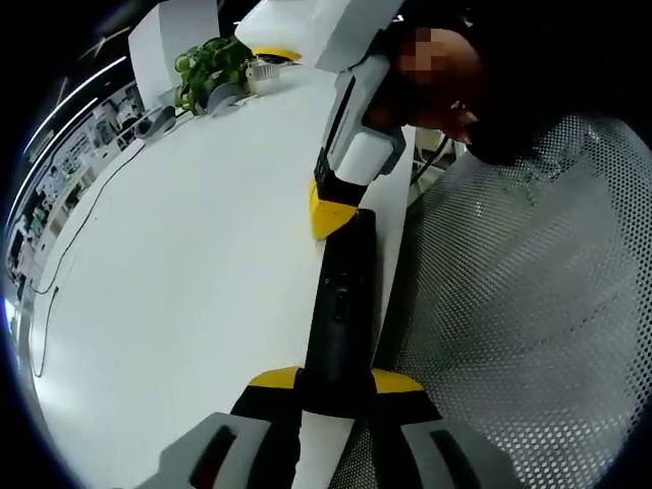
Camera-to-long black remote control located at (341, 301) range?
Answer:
13.3 cm
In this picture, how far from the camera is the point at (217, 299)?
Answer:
15.2 cm
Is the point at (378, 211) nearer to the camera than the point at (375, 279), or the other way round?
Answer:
the point at (375, 279)
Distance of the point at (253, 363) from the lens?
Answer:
12.7 cm
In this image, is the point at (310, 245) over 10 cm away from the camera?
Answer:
yep
